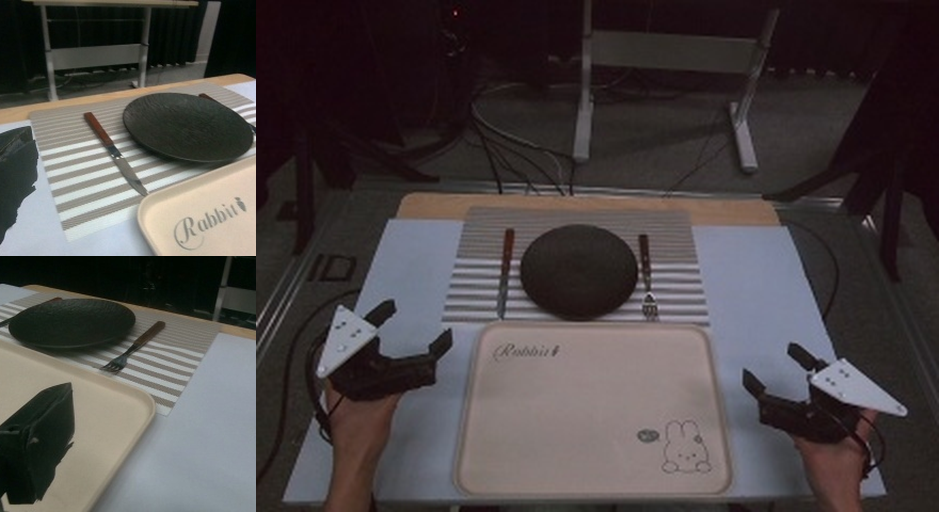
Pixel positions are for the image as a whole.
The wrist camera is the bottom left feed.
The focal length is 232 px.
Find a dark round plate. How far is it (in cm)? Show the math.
Pixel: (73, 322)
Edge pixels: (10, 323), (133, 323)
Size in the image = 133 - 10 = 123 px
True size ≈ 20.0 cm
Distance = focal length · true size / size in the image = 232 · 20.0 / 123 = 37.7 cm
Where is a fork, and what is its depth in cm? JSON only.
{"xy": [131, 349], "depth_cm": 35.5}
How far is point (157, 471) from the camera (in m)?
0.197
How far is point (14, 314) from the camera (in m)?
0.460
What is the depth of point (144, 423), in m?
0.223
